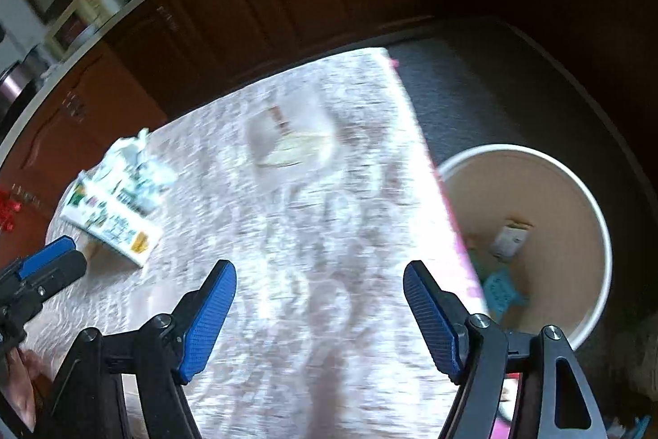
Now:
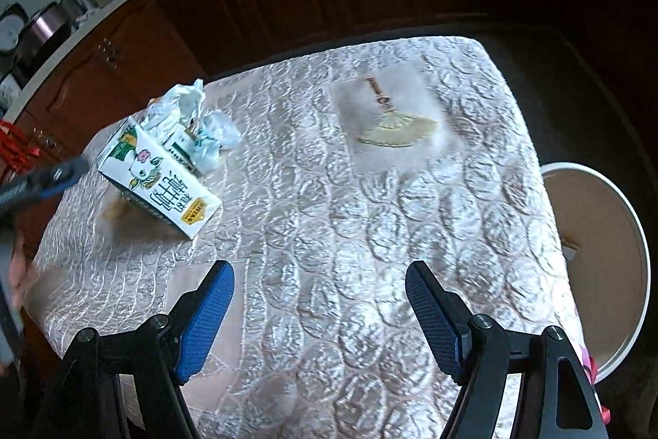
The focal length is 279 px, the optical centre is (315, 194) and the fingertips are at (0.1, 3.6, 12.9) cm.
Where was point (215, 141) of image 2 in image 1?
[154, 183]
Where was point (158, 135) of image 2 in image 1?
[108, 183]
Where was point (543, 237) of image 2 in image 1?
[422, 224]
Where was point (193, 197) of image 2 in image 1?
[137, 231]
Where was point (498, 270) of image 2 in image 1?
[371, 261]
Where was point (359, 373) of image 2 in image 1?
[260, 360]
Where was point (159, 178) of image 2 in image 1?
[107, 218]
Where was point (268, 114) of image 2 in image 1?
[196, 153]
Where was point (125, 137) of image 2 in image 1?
[78, 188]
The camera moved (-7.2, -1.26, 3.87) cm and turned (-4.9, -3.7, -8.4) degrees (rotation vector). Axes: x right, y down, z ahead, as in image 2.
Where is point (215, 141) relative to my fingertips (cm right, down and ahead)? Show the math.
In image 1: (154, 183)
Lens distortion: too large to triangulate
Estimated depth ≈ 27.9 cm
Right of the camera ≈ -10.7 cm
Down from the camera ≈ -5.6 cm
From the fingertips = (right, down, depth) - fingertips = (-10.7, -5.6, 27.9) - (0.1, 3.6, 12.9) = (-10.8, -9.2, 15.0) cm
Between the fingers? no
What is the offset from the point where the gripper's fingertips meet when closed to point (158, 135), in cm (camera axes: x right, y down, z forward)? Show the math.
In image 1: (108, 183)
Lens distortion: too large to triangulate
Estimated depth ≈ 24.7 cm
Right of the camera ≈ -16.1 cm
Down from the camera ≈ -6.0 cm
From the fingertips = (right, down, depth) - fingertips = (-16.1, -6.0, 24.7) - (0.1, 3.6, 12.9) = (-16.2, -9.6, 11.8) cm
Between the fingers? no
